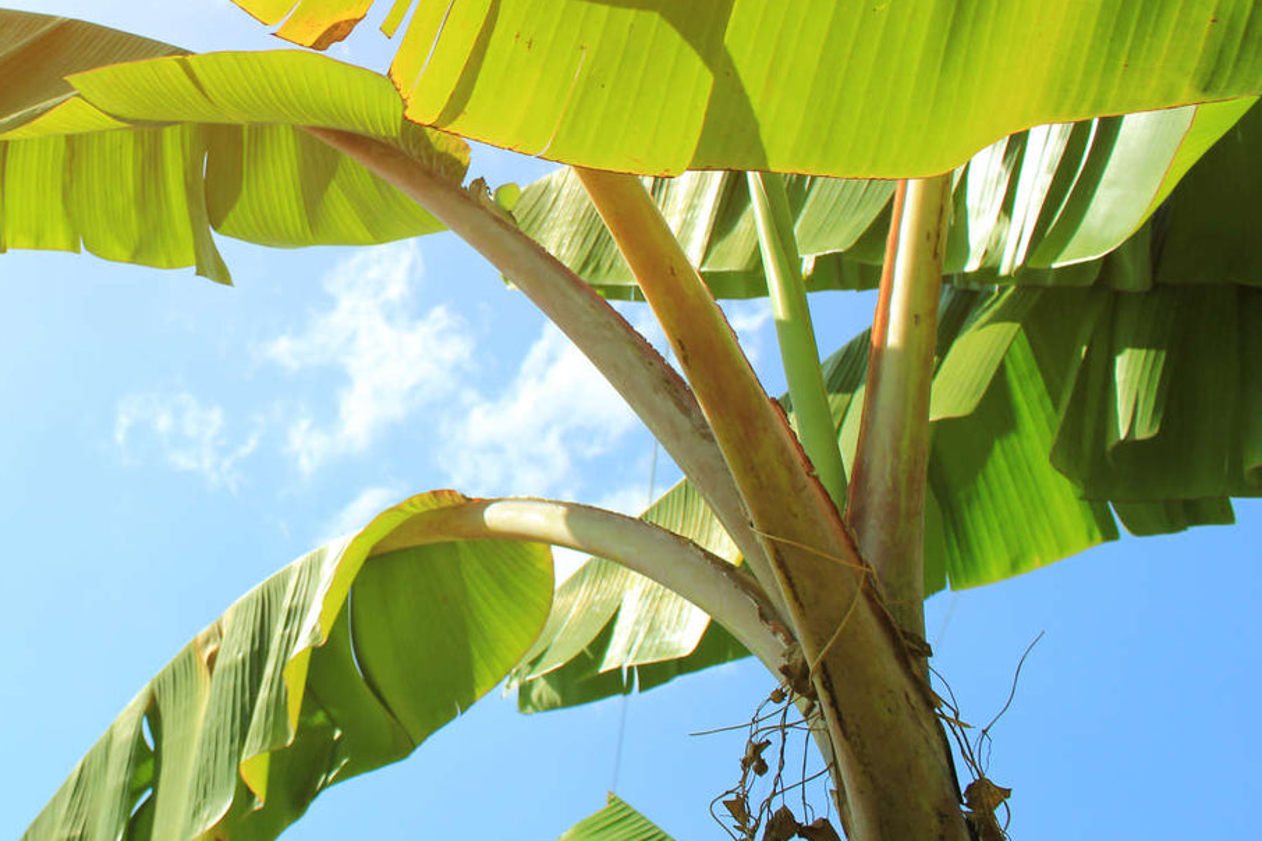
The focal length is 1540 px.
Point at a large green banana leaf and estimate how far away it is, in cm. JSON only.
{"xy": [626, 623], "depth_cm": 278.2}
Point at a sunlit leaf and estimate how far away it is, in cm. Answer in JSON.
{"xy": [986, 226], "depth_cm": 234.8}
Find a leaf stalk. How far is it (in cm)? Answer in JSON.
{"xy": [903, 401], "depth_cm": 197.0}
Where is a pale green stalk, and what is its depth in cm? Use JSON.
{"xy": [796, 330], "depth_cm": 216.2}
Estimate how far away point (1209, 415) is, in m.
2.496
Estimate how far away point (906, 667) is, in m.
1.818
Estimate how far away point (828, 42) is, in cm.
154.0
